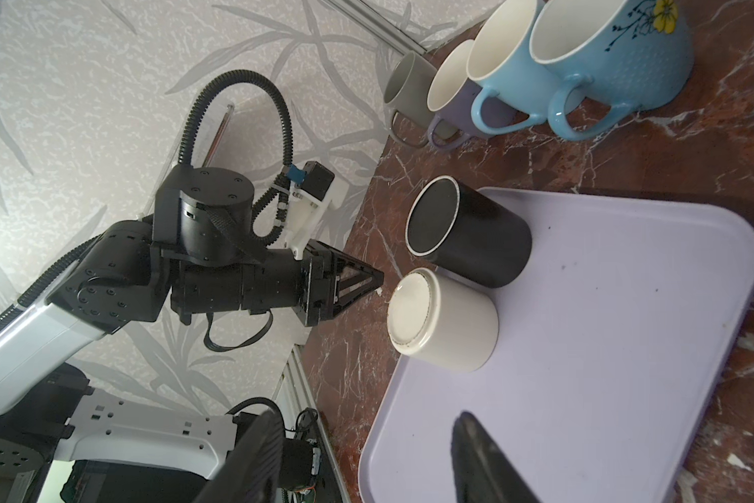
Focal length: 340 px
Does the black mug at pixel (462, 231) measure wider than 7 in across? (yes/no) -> No.
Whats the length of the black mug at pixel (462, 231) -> 4.9 in.
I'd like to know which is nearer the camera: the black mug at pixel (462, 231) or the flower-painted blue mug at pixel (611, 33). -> The flower-painted blue mug.
